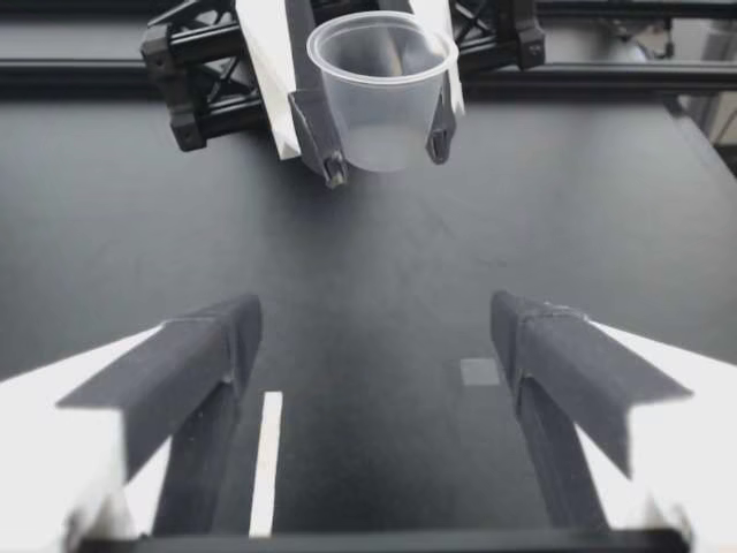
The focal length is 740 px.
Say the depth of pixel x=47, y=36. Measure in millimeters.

I'd say 687 mm.

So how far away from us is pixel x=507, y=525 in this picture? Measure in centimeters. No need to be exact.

31 cm from the camera.

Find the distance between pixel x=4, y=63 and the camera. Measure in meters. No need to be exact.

0.59 m from the camera.

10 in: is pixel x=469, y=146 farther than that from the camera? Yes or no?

Yes.

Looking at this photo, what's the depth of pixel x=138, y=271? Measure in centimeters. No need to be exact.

It's roughly 44 cm from the lens.

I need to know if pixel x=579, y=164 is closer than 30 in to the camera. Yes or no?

Yes.

